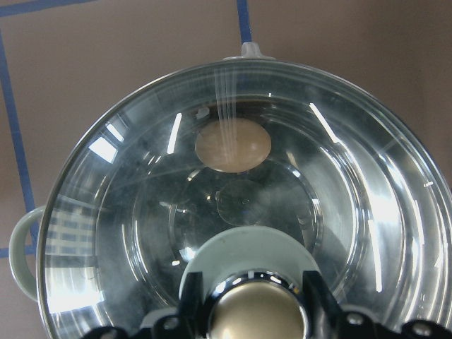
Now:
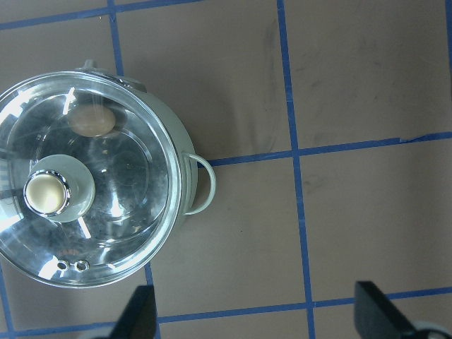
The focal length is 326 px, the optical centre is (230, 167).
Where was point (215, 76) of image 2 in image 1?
[396, 69]
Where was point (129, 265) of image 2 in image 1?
out of view
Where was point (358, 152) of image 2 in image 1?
out of view
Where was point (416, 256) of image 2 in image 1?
out of view
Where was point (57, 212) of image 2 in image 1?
out of view
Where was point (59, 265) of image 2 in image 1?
out of view
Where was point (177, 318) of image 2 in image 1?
out of view
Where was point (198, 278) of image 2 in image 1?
out of view
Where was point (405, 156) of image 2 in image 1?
out of view
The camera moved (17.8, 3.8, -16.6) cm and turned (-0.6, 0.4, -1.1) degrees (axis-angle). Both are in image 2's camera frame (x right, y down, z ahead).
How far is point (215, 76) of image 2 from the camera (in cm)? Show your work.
In image 1: (396, 69)
Lens distortion: small
With the camera's turn undone = (396, 69) rotated by (0.6, -0.4, 1.1) degrees = (396, 69)
Parallax in x = 396 - 215 = 181 px
Pixels from centre = 396 - 230 = 166 px
Depth = (focal length * move right - pixels from centre * move ahead) / parallax = (326 * 17.8 - 166 * (-16.6)) / 181 = (5802.8 - (-2755.6)) / 181 = 8558.4 / 181 = 47.3 cm
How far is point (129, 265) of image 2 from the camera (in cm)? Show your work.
In image 1: out of view, so can't triangulate
Depth by eye ~ 38.5 cm
